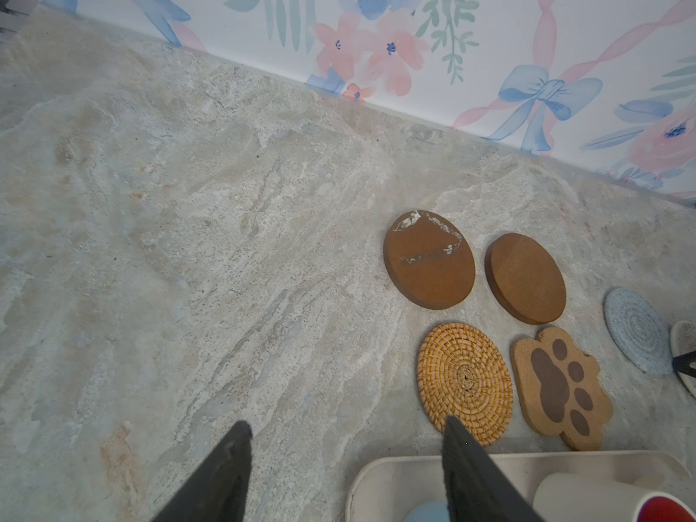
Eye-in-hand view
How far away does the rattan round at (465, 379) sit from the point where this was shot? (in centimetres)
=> 28.8
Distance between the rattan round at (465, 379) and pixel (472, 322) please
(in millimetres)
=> 61
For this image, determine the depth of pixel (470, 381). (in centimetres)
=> 28.7
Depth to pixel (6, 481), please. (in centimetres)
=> 17.1
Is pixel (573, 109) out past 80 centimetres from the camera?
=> No.
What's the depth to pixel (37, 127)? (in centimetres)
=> 26.2
